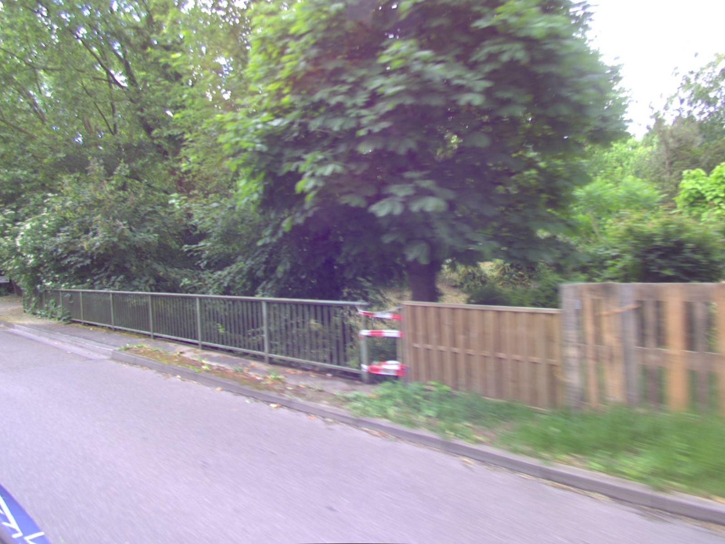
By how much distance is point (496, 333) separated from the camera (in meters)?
4.57

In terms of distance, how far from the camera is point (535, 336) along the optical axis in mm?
4334

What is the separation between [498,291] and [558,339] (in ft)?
13.4

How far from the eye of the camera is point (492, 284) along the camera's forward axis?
827 cm

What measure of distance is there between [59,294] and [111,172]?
443 centimetres

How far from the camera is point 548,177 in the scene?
6054 mm

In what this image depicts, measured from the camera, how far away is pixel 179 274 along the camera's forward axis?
15.2m

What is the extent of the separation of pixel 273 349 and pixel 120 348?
11.2m

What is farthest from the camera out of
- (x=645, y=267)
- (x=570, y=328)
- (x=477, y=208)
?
(x=645, y=267)

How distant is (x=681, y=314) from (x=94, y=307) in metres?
12.6

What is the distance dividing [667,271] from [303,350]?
15.5 metres

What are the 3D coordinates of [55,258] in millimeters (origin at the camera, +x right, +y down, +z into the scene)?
(-9588, -426, 14004)

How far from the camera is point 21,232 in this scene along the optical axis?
13618mm

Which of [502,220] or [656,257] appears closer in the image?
[502,220]

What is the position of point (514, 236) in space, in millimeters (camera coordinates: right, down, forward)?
(2002, -451, 5971)

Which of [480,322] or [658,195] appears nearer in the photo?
[480,322]

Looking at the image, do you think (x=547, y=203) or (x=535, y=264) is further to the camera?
(x=547, y=203)

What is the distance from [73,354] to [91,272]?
7.29 m

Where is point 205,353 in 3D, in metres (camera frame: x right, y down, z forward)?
(-5.87, 2.97, 16.87)

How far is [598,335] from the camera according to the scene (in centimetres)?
397

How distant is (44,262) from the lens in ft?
45.8

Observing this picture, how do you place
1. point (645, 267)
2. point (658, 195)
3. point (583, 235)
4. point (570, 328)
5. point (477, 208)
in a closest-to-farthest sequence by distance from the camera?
point (570, 328)
point (477, 208)
point (583, 235)
point (645, 267)
point (658, 195)

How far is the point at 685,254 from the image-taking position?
21.9ft
